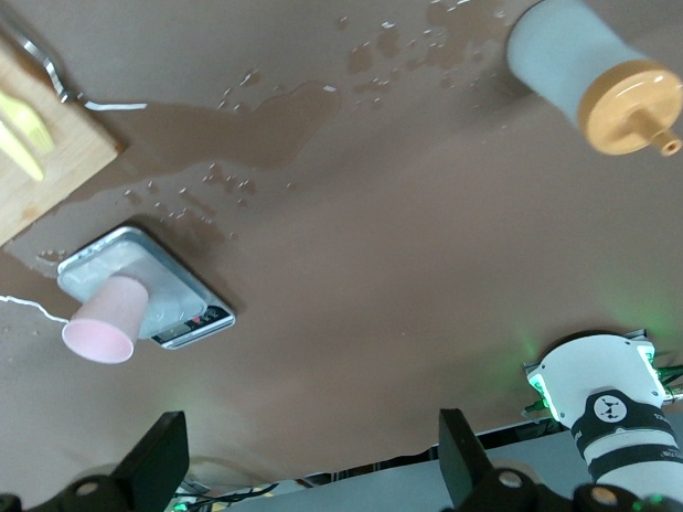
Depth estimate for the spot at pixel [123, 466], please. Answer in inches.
4.5 inches
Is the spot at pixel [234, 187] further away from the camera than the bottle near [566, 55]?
yes
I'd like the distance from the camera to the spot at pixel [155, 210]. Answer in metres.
0.508 metres
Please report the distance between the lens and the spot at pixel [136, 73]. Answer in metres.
0.402 metres
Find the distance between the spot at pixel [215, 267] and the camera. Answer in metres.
0.567 metres
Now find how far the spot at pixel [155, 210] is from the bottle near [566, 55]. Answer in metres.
0.443 metres
